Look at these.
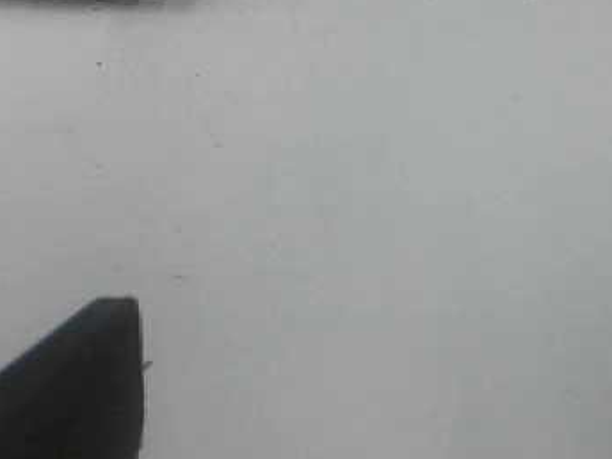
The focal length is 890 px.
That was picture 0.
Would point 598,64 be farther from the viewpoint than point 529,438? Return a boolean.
True
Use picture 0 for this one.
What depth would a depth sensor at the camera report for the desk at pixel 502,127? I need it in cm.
45.7 cm.
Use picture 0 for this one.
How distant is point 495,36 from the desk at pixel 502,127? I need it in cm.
7.4 cm.
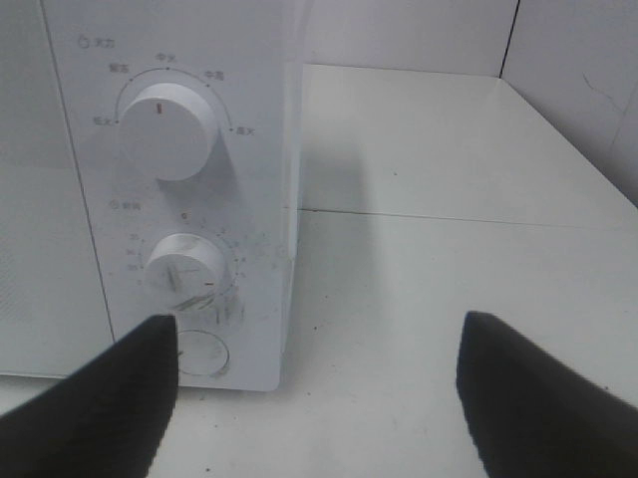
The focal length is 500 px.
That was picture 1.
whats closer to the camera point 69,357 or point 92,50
Point 92,50.
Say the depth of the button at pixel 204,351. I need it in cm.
28.5 cm.
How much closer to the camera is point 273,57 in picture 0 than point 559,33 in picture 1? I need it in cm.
34.6 cm.
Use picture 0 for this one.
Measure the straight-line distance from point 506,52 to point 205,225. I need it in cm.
19.9 cm.
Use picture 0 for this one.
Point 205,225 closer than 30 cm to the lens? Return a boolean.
False
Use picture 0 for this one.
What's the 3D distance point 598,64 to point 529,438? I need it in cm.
23.0 cm.
